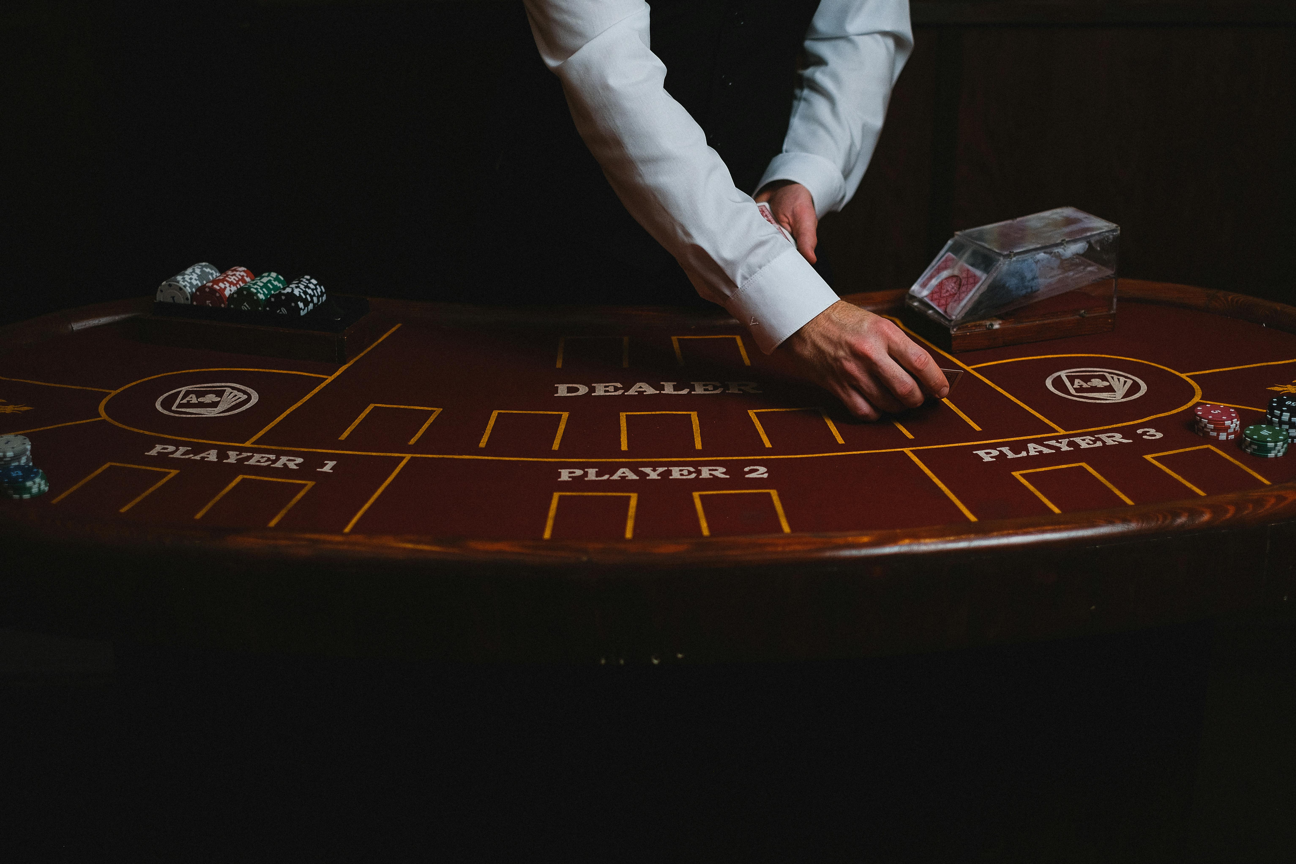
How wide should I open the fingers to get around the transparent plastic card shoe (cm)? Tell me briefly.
Just about 12 centimetres.
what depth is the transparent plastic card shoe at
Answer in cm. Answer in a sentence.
It's 137 centimetres away.
